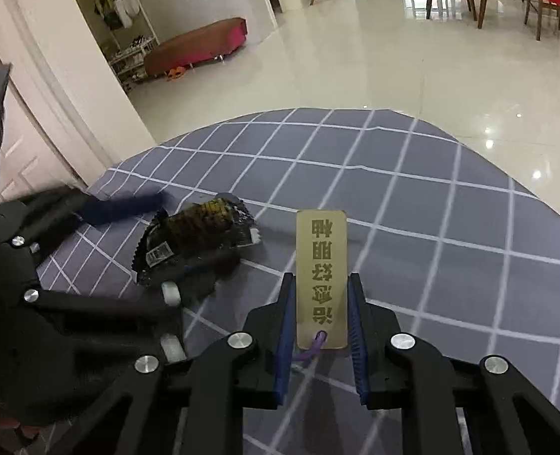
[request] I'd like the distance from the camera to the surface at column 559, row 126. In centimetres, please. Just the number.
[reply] 86.6
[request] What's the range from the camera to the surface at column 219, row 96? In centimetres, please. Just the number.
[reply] 196.4
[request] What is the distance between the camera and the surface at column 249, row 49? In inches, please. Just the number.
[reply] 97.9
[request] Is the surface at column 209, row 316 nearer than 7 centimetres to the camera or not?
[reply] no
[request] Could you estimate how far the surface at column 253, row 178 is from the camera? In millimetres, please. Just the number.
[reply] 187
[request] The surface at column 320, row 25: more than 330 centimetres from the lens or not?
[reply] no
